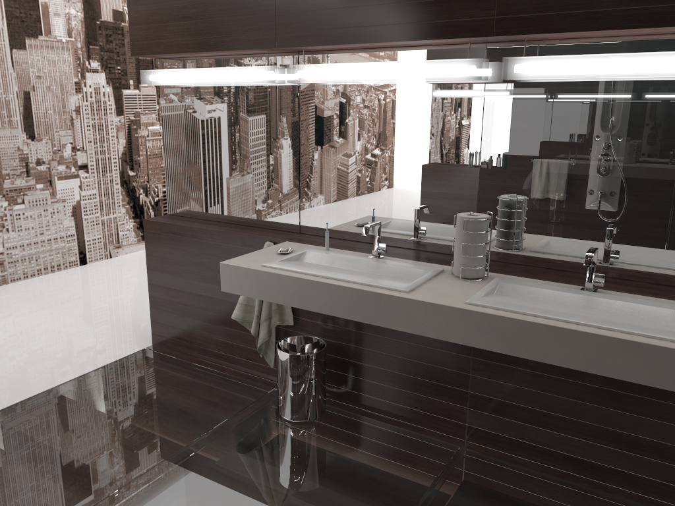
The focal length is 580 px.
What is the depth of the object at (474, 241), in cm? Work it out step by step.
Edge pixels: (474, 212), (468, 279)
True size ≈ 26.9 cm
Apparent size = √((474 - 468)² + (279 - 212)²) = 67 px
Distance = focal length · true size / apparent size = 580 · 26.9 / 67 = 232.9 cm
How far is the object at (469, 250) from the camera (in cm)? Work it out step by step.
Edge pixels: (474, 212), (468, 279)
True size ≈ 26.9 cm
Apparent size = √((474 - 468)² + (279 - 212)²) = 67 px
Distance = focal length · true size / apparent size = 580 · 26.9 / 67 = 232.9 cm
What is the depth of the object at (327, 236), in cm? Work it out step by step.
Edge pixels: (327, 223), (327, 250)
True size ≈ 12.8 cm
Apparent size = 250 - 223 = 27 px
Distance = focal length · true size / apparent size = 580 · 12.8 / 27 = 275.0 cm
